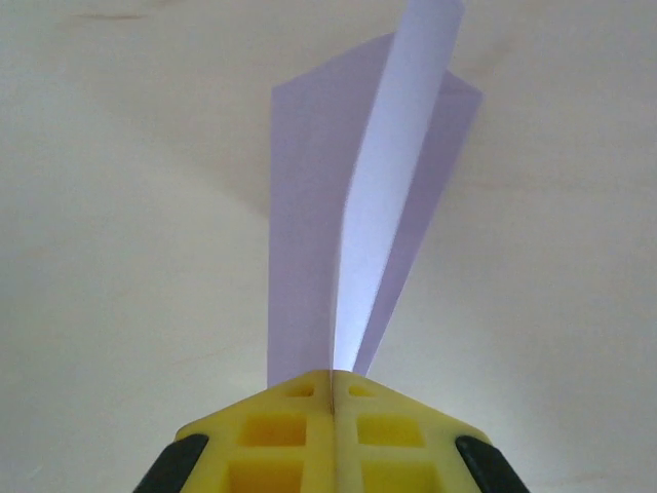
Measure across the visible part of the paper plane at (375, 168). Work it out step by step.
True size ≈ 13.6 cm
Opposite edges: (371, 360), (378, 37)
Size in the image = √((378 - 371)² + (360 - 37)²) = 323 px
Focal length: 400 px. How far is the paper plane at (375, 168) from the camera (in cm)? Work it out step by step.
Depth = focal length · true size / size in the image = 400 · 13.6 / 323 = 16.8 cm
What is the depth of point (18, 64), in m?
0.191
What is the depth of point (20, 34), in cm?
18.9
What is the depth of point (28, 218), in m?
0.206
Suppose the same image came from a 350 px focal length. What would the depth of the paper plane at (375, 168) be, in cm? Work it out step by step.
Depth = focal length · true size / size in the image = 350 · 13.6 / 323 = 14.7 cm
